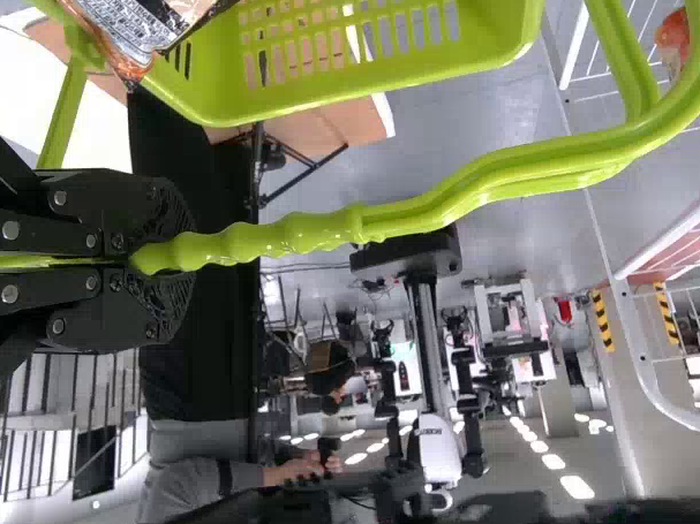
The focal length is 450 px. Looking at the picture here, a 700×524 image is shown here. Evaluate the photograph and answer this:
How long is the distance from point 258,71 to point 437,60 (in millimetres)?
164

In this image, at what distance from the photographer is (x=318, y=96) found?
404mm

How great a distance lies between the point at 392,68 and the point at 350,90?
0.041 meters

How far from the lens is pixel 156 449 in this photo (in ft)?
3.910

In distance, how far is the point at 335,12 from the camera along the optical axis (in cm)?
40.1

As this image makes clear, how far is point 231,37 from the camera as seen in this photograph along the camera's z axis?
41.9 cm

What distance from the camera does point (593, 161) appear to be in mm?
167

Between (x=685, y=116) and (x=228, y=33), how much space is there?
384mm

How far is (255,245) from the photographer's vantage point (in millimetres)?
170

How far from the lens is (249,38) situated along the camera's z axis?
16.49 inches

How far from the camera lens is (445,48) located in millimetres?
376

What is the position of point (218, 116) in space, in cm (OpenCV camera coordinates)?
(-12.1, -13.4, 41.4)

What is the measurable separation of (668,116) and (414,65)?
259 millimetres

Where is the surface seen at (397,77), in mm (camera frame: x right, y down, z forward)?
(40, -158, 385)
